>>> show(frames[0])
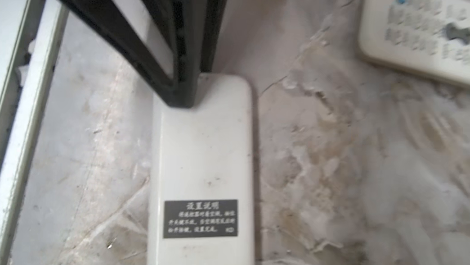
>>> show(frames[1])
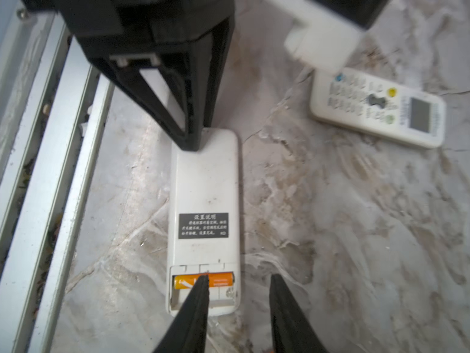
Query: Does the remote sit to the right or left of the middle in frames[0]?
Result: Right
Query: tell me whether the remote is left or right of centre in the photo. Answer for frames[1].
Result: Right
